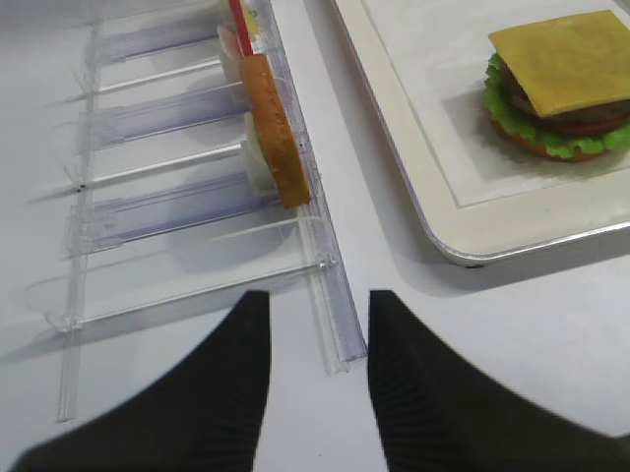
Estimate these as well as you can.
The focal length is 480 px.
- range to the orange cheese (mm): 319
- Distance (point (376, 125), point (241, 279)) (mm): 160
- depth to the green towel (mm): Not in view.
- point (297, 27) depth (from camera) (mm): 453
